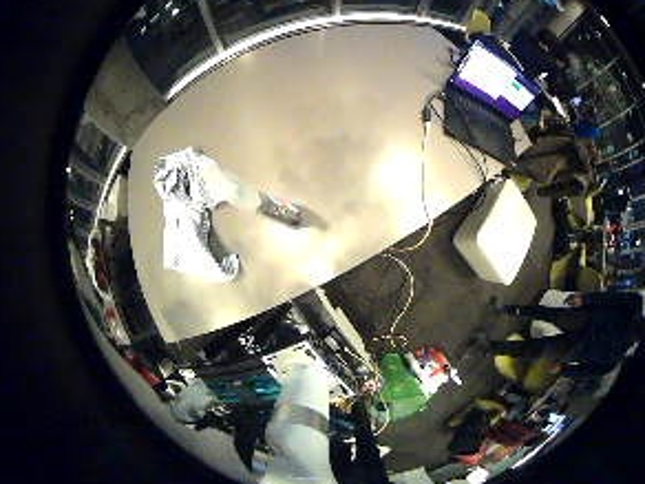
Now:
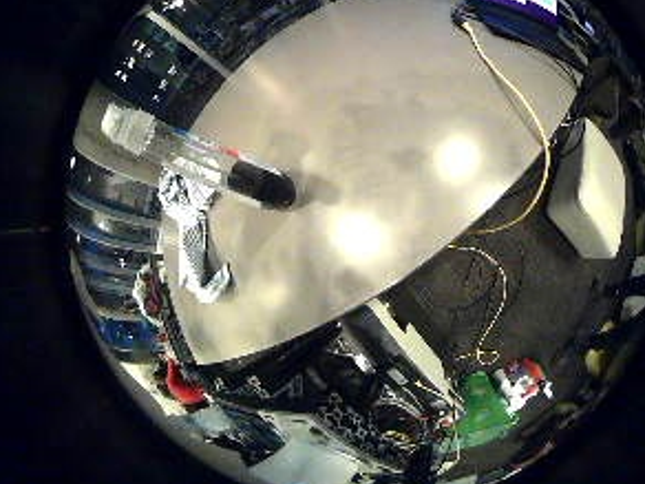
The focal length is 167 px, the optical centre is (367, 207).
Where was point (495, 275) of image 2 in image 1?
[405, 277]
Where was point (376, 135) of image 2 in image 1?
[349, 200]
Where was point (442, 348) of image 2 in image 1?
[362, 328]
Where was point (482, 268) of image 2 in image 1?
[396, 271]
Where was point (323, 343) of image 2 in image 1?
[281, 314]
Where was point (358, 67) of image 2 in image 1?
[348, 142]
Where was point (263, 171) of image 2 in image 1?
[294, 212]
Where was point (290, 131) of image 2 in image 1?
[296, 175]
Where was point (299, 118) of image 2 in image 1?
[303, 167]
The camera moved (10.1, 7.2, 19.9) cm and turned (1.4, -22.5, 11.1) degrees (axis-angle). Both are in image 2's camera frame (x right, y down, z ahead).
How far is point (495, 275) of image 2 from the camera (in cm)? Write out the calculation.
Same point in image 1: (405, 277)
Lens distortion: too large to triangulate
Estimated depth: about 63.7 cm
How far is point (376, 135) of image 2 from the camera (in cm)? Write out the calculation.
Same point in image 1: (349, 200)
Lens distortion: small
Without the rotation = (349, 200) rotated by (-1.4, 22.5, -11.1) degrees = (415, 201)
Shift in y = 201 - 135 = 66 px
Pixels from centre = 201 - 207 = -6 px
Depth = (focal length * move down - pixels from centre * move ahead) / shift = (167 * 7.2 - (-6) * 19.9) / 66 = (1202.4 - (-119.4)) / 66 = 1321.8 / 66 = 20.0 cm
